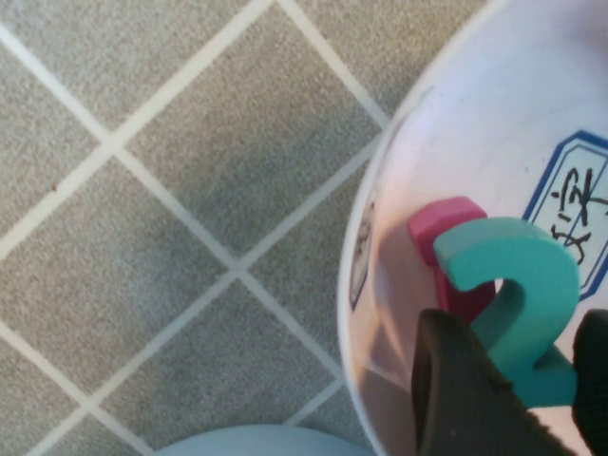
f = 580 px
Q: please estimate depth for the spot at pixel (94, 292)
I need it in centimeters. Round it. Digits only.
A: 13
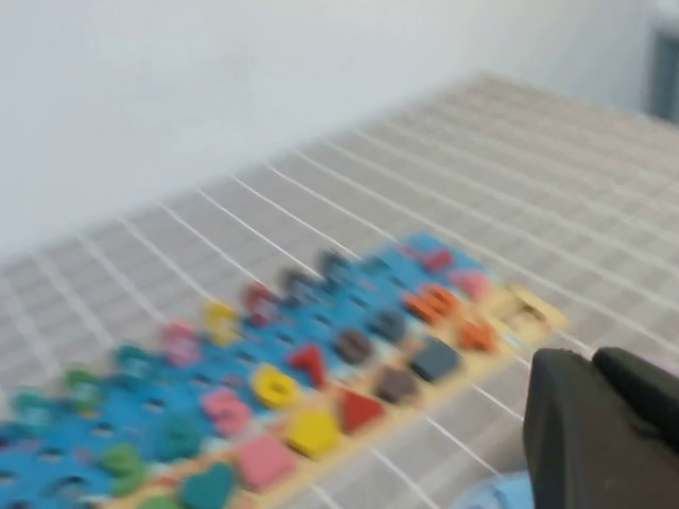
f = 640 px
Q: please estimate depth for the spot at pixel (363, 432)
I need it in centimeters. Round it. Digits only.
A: 45
